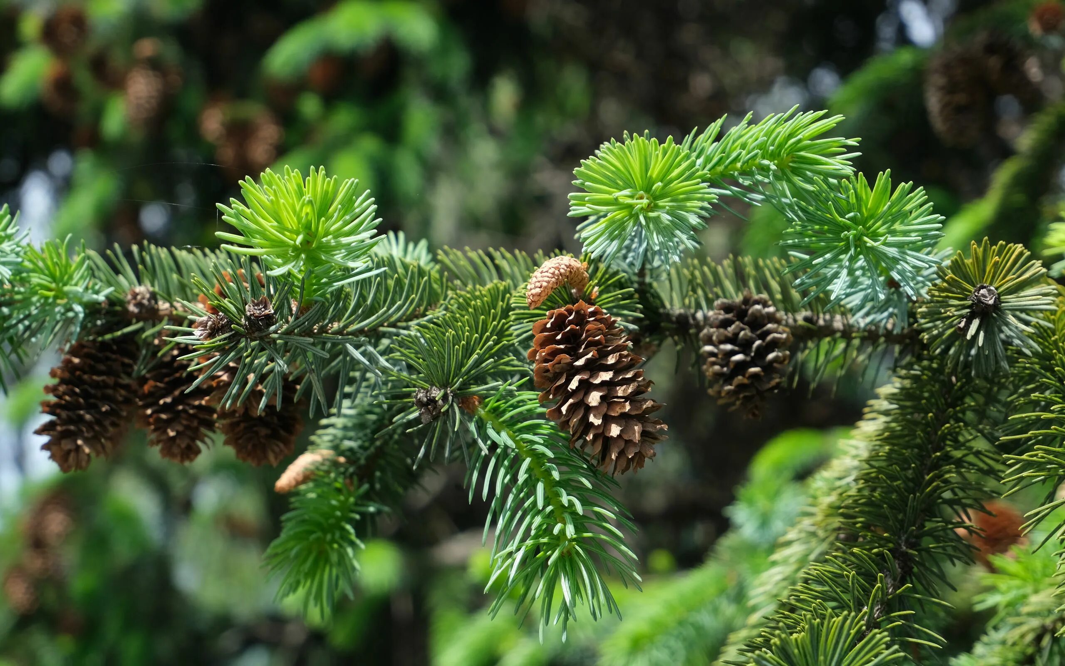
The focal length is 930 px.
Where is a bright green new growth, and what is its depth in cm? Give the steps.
Position in the image: (303, 226)
Edge pixels: (219, 207), (374, 243)
Size in pixels = sqrt((374 - 219)^2 + (243 - 207)^2) = 159 px
True size: about 5.0 cm
Depth = focal length * true size / size in pixels = 930 * 5.0 / 159 = 29.2 cm
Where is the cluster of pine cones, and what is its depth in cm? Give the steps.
Position in the image: (156, 404)
Edge pixels: (45, 389), (300, 423)
Size in pixels = sqrt((300 - 45)^2 + (423 - 389)^2) = 257 px
True size: about 9.8 cm
Depth = focal length * true size / size in pixels = 930 * 9.8 / 257 = 35.5 cm
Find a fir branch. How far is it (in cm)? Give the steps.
Position in the image: (900, 508)
Edge pixels: (764, 647), (957, 381)
Size in pixels = sqrt((957 - 764)^2 + (647 - 381)^2) = 329 px
True size: about 12.2 cm
Depth = focal length * true size / size in pixels = 930 * 12.2 / 329 = 34.5 cm
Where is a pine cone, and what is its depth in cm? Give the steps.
Position in the image: (594, 386)
Edge pixels: (554, 311), (637, 469)
Size in pixels = sqrt((637 - 554)^2 + (469 - 311)^2) = 178 px
True size: about 5.8 cm
Depth = focal length * true size / size in pixels = 930 * 5.8 / 178 = 30.3 cm
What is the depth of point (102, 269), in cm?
36.7
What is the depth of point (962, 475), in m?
0.342
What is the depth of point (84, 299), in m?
0.355
